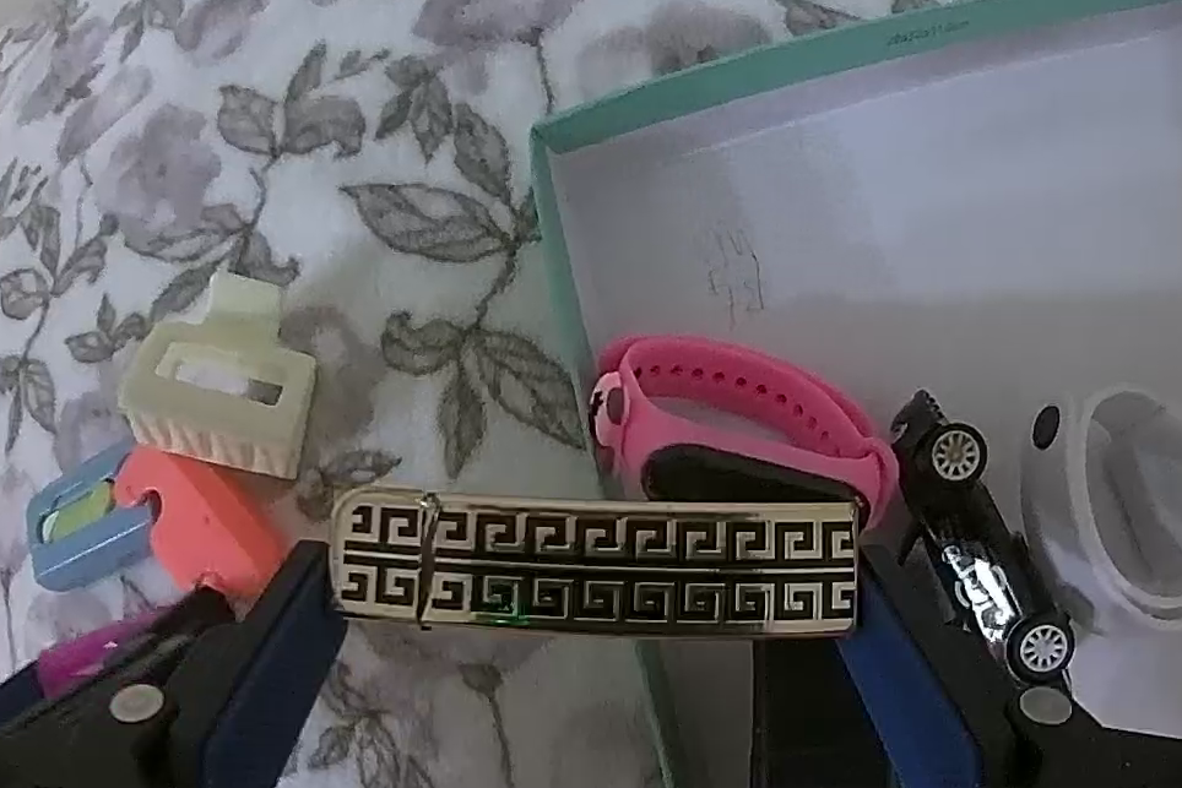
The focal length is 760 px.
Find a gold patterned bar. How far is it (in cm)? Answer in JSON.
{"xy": [595, 577], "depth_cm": 10.4}
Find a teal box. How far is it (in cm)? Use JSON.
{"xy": [819, 53], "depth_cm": 18.2}
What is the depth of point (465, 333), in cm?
21.0
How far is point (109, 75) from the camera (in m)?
0.304
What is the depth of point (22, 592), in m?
0.225
